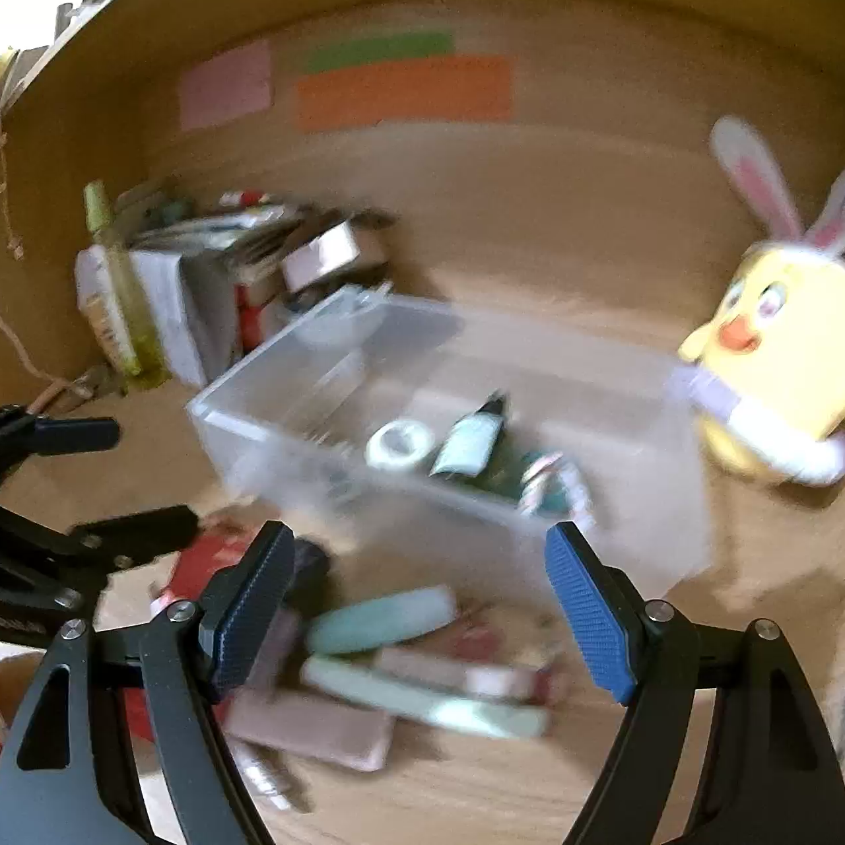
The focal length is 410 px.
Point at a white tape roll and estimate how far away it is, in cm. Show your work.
Position in the image: (404, 443)
Edge pixels: (366, 445), (434, 445)
Span in the image = 434 - 366 = 68 px
Physical span: about 4.0 cm
Distance from the camera = focal length * physical span / span in the image = 410 * 4.0 / 68 = 24.1 cm
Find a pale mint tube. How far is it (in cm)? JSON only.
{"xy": [342, 679], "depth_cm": 15.1}
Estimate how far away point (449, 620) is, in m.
0.18
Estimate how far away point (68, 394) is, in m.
0.34
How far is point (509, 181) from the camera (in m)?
0.30
